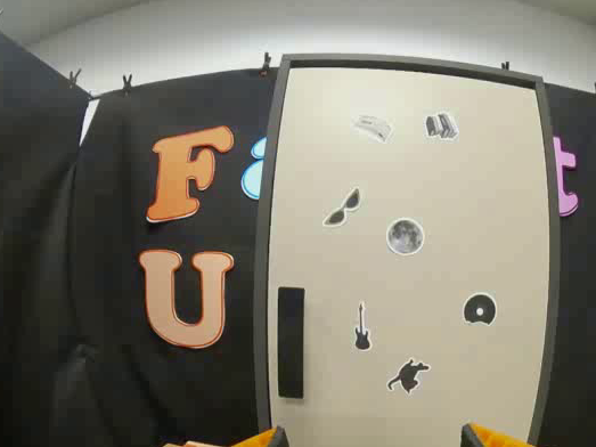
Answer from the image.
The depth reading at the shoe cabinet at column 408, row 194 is 0.43 metres.
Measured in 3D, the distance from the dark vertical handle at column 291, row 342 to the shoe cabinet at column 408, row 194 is 0.24 metres.
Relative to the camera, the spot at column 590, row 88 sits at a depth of 1.05 metres.
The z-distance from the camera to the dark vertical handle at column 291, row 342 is 0.39 metres.
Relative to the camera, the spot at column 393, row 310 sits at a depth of 0.40 metres.
